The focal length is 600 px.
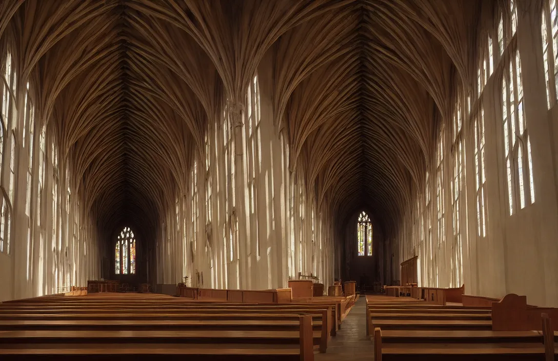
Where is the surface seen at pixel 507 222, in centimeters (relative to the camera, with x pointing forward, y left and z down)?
(1549, -588, 109)

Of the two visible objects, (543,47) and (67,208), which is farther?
(67,208)

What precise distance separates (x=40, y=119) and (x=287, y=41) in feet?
33.7

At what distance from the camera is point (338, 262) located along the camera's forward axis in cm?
5894

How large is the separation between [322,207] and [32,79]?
28390mm

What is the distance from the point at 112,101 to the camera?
1261 inches

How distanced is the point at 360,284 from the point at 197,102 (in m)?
37.9

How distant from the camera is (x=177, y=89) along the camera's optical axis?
27562 millimetres

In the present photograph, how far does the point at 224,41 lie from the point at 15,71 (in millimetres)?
6864

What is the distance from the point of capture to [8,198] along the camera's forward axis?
61.0 ft

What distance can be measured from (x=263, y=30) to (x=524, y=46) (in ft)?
30.7

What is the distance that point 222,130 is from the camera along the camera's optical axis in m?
25.4

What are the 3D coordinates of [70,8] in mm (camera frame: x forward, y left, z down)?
(20422, 7075, -5822)

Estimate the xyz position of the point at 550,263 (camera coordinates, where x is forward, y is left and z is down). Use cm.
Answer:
(1201, -542, 166)

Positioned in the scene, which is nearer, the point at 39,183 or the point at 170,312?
the point at 170,312

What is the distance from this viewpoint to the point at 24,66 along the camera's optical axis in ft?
65.1

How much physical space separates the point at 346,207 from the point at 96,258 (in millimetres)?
23380

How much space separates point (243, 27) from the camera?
20.1 metres

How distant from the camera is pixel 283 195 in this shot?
86.4ft

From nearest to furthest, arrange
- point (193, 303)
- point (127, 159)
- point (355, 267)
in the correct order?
point (193, 303)
point (127, 159)
point (355, 267)

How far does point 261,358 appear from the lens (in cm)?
474

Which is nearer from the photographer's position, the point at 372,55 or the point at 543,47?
the point at 543,47

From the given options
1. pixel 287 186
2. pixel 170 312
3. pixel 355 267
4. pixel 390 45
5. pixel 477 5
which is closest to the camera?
pixel 170 312
